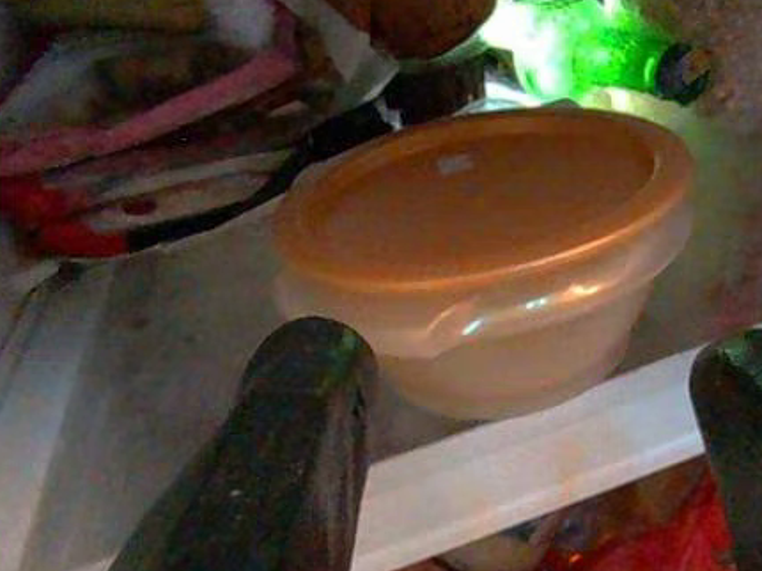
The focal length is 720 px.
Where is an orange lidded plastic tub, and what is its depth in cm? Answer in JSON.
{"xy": [479, 259], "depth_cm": 18.6}
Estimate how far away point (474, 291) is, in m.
0.181
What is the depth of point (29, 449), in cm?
26.2
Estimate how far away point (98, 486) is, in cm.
24.9
